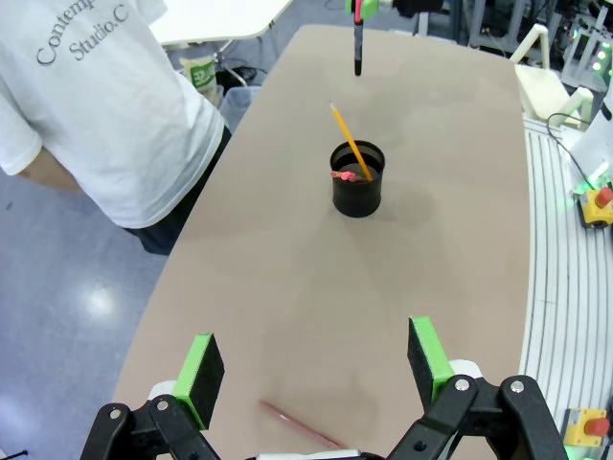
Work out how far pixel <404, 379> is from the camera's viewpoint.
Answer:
45.4 cm
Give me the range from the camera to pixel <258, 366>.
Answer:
48.5 cm
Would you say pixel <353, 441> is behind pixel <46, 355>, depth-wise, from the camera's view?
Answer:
no
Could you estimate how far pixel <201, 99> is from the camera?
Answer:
76.6 cm
